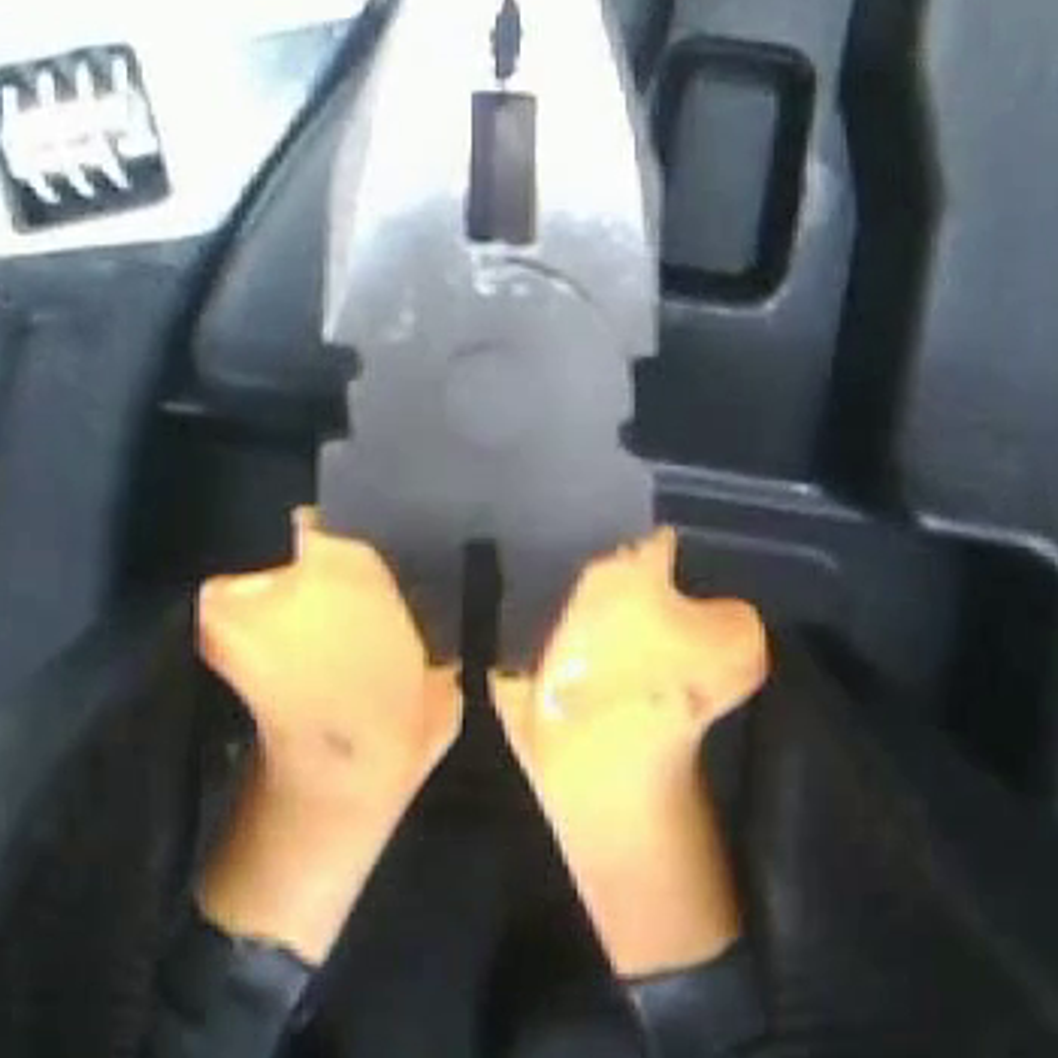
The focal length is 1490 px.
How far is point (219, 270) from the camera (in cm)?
14.2
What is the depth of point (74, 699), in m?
0.095
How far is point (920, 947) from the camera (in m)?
0.082
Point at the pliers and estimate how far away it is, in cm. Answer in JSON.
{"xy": [491, 288], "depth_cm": 11.3}
